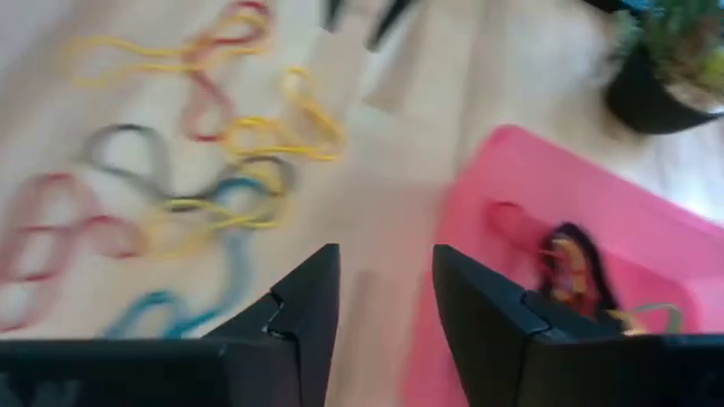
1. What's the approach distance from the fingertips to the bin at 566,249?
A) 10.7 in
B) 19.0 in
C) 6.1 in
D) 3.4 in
C
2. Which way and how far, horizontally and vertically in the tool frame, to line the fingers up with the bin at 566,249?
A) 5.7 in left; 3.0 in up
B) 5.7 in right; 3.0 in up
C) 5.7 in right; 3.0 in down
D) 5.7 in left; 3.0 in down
C
